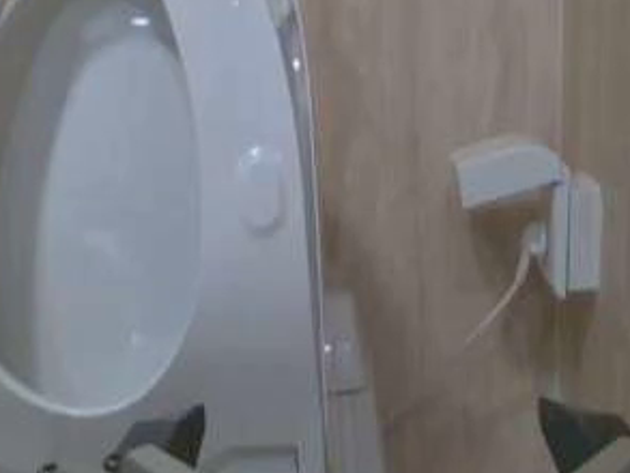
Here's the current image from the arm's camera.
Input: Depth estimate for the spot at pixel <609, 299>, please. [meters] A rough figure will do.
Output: 0.73
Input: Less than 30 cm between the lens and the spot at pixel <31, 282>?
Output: no
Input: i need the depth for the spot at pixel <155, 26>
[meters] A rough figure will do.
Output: 0.61
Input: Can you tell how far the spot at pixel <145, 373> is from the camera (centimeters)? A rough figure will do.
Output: 62
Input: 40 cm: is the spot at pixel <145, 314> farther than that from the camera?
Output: yes
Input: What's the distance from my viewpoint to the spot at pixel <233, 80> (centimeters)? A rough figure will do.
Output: 53
